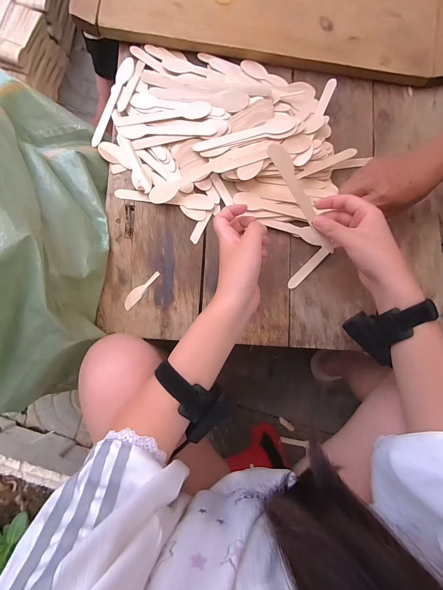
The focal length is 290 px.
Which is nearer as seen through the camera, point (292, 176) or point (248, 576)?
point (248, 576)

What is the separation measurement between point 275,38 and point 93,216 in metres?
0.414

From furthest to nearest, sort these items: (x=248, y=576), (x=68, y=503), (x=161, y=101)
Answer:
(x=161, y=101) → (x=68, y=503) → (x=248, y=576)

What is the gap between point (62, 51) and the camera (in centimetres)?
88.7

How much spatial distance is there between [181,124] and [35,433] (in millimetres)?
823

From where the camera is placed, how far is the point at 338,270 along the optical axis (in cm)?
45.8

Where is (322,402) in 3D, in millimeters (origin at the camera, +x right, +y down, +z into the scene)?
(290, 309, 823)

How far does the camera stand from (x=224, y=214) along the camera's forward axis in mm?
365

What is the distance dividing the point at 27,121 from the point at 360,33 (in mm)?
556

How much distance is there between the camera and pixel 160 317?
444 millimetres

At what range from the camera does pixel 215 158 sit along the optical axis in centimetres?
44.7

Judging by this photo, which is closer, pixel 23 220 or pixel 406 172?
pixel 23 220

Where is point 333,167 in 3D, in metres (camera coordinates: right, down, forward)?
(0.179, -0.203, 0.465)

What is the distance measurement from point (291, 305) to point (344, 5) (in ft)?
1.677

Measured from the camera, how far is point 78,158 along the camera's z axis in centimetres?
44.7

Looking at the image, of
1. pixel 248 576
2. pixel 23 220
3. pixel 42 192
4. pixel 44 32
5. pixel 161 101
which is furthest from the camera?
pixel 44 32

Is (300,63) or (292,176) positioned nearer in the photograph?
(292,176)

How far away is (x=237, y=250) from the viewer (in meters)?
0.310

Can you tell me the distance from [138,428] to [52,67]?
1074 millimetres

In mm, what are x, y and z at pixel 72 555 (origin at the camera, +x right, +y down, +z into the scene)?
(-91, 158, 172)

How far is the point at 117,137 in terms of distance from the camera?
0.471m

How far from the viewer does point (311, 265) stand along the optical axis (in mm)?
457

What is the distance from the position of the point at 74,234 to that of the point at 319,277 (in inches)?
14.49
